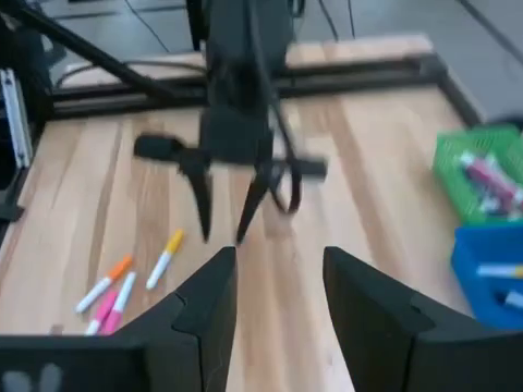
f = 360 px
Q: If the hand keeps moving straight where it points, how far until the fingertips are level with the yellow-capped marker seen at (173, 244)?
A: 318 millimeters
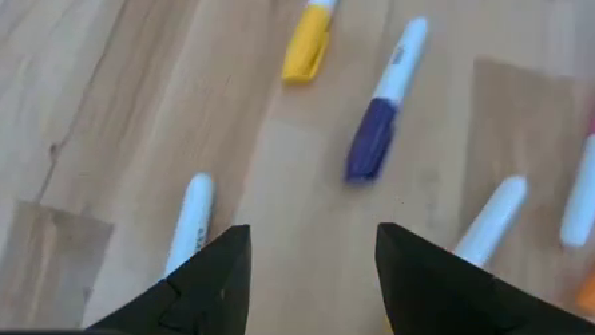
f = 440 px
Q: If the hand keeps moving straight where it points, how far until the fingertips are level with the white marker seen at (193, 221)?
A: 46 millimeters
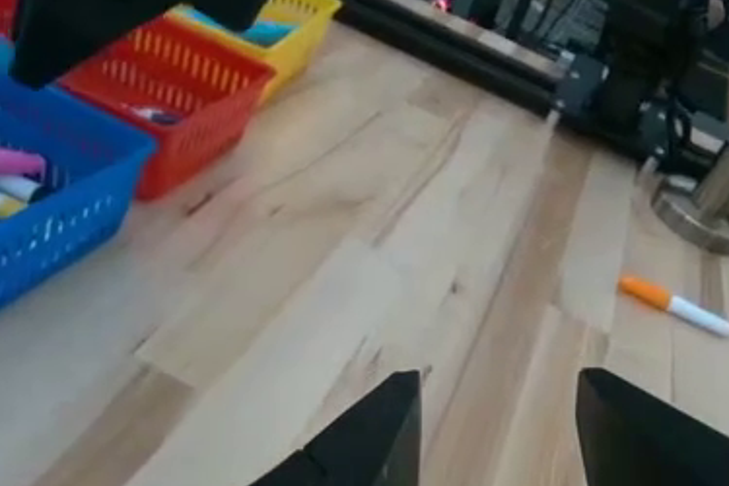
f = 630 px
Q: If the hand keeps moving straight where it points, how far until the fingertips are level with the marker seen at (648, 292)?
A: 322 millimeters
